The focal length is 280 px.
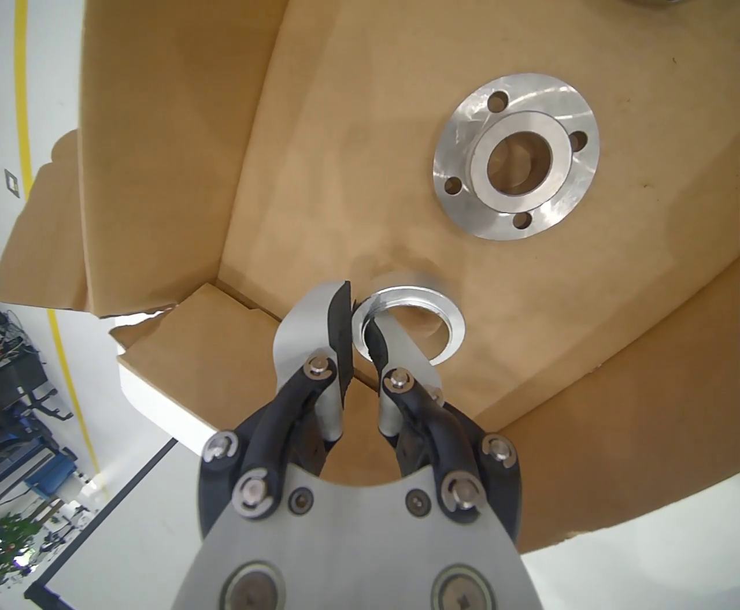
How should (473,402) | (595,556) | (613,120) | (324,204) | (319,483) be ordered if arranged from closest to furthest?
(319,483) < (613,120) < (324,204) < (473,402) < (595,556)

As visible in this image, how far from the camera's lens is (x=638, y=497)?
0.293 ft

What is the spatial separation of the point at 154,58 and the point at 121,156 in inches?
1.45

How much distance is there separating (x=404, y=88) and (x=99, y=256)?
0.15 meters

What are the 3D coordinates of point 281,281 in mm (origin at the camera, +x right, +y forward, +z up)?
(-46, 161, 16)

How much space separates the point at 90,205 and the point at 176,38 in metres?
0.07

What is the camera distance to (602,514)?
0.10 meters

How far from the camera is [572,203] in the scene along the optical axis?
3.70 inches

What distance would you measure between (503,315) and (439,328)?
30 millimetres

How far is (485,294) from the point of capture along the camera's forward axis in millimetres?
126

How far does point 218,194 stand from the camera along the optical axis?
0.14 meters

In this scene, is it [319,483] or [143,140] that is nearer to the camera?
[319,483]

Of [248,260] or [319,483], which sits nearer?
[319,483]

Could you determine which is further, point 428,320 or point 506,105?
point 428,320

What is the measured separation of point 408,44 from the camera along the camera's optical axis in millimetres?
95

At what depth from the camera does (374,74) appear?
4.04 inches

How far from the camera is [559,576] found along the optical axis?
0.22 metres

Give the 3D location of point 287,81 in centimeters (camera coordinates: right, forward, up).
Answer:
(-3.1, 11.4, 9.7)

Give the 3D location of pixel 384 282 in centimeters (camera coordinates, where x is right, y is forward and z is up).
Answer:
(1.1, 12.3, 1.2)

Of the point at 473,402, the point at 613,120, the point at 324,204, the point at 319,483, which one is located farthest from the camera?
the point at 473,402

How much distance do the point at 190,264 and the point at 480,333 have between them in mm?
162

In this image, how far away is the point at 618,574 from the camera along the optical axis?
20.0cm

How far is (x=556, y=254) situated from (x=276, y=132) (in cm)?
13.4
